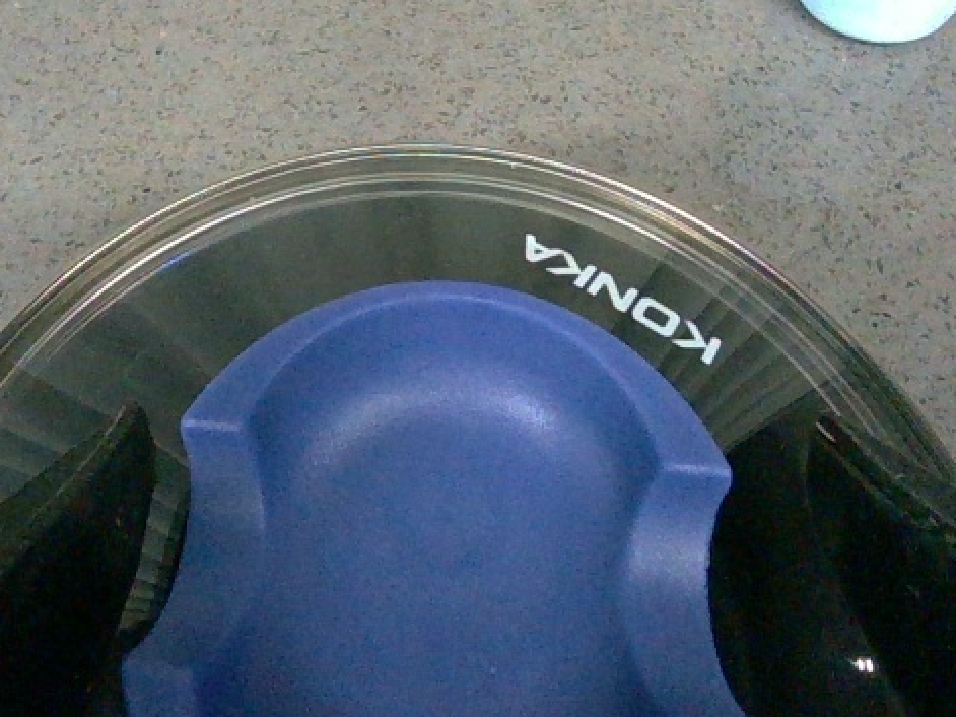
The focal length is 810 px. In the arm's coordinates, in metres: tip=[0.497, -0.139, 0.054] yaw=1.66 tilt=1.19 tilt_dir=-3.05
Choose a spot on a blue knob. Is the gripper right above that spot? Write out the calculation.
Blue knob: pixel (439, 583)
Spot straight below the gripper: (466, 440)
Error right in the image ≈ -0.004 m
Error up in the image ≈ -0.021 m
Image right, in the arm's axes = (cos(yaw), sin(yaw)) = (cos(1.66), sin(1.66)) = (-0.089, 0.996)
Image up, in the arm's axes = (-sin(yaw), cos(yaw)) = (-0.996, -0.089)
Move = error right × image right + error up × image up = -0.004 × (-0.089, 0.996) + (-0.021) × (-0.996, -0.089) = (0.021, -0.002) m
New position = tip + move = (0.497, -0.139) + (0.021, -0.002) = (0.518, -0.141) m
Distance to move = √(0.021² + (-0.002)²) = 0.021 m
Lined up (within 0.02 m)? 0.021 ≥ 0.02, so no
